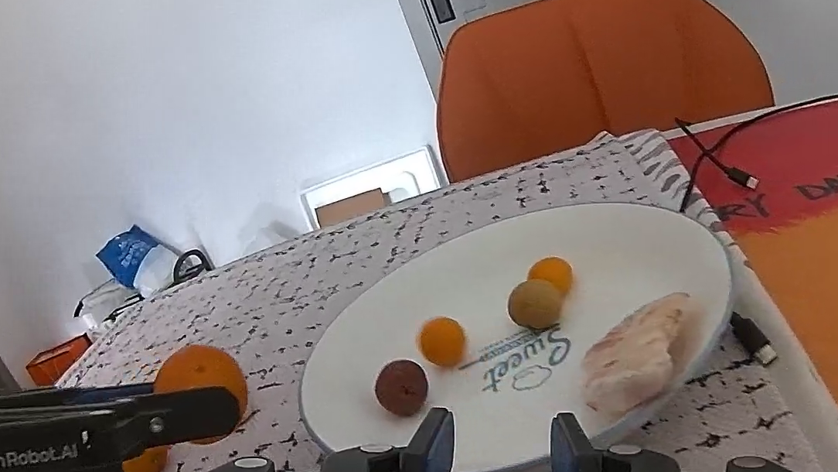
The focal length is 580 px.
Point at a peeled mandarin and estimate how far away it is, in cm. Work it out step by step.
Pixel: (442, 338)
Opposite edges: (441, 316), (441, 367)
Size in the image = 367 − 316 = 51 px
Actual size ≈ 2.6 cm
Depth = focal length × actual size ÷ size in the image = 580 × 2.6 ÷ 51 = 29.6 cm
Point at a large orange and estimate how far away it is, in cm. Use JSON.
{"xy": [197, 367], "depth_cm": 21.1}
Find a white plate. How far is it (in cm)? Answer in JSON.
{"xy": [631, 254], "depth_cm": 30.0}
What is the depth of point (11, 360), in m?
2.117
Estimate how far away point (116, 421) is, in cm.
14.0
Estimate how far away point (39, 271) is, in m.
1.977
